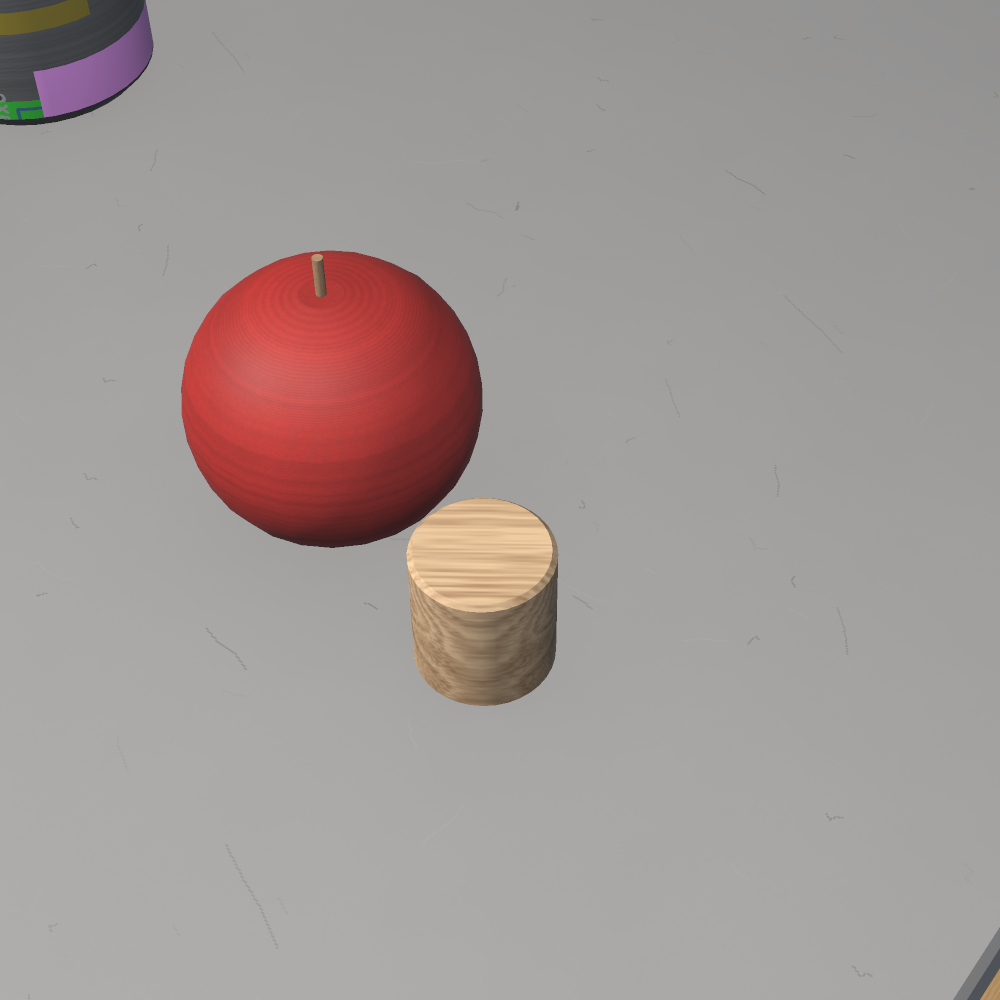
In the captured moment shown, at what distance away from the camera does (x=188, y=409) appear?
389 mm

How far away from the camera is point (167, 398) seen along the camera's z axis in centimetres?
45.2

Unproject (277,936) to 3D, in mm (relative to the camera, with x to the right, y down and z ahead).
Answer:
(-45, 88, 345)

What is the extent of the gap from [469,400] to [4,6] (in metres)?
0.21

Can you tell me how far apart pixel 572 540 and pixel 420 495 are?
47 millimetres

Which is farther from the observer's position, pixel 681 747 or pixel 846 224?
pixel 846 224

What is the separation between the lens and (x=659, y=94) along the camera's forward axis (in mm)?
545

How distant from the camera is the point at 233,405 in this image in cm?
37.5

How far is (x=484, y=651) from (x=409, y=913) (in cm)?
5.7

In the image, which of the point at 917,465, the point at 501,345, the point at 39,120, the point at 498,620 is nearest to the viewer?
the point at 498,620

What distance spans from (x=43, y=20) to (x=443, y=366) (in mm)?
209

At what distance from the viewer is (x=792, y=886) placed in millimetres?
352

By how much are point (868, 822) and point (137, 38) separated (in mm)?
339

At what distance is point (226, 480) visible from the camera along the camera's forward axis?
15.17 inches

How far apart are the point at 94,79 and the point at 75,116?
15 millimetres

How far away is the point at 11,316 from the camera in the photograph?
1.559ft

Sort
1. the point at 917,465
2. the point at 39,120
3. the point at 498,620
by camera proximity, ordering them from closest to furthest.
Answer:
the point at 498,620 < the point at 917,465 < the point at 39,120

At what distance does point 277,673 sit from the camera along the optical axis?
1.280 ft

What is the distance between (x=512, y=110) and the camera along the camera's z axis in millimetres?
540

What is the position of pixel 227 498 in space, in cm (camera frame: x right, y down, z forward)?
(-6.2, 0.0, 39.2)

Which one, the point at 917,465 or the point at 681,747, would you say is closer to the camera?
the point at 681,747

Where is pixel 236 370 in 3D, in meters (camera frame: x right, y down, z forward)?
(-0.058, -0.028, 0.375)
